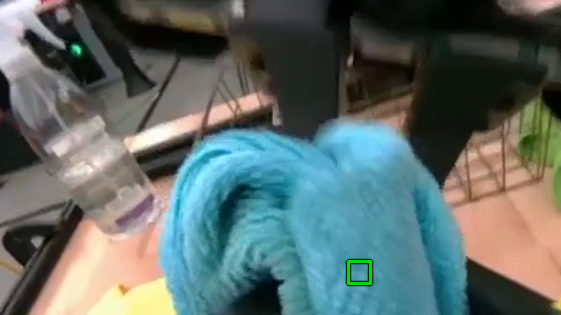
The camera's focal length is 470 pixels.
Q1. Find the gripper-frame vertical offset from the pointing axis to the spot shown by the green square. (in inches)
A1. 0.8 inches up

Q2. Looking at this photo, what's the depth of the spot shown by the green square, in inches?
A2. About 2.9 inches

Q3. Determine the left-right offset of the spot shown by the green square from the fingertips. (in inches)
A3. 0.2 inches to the left

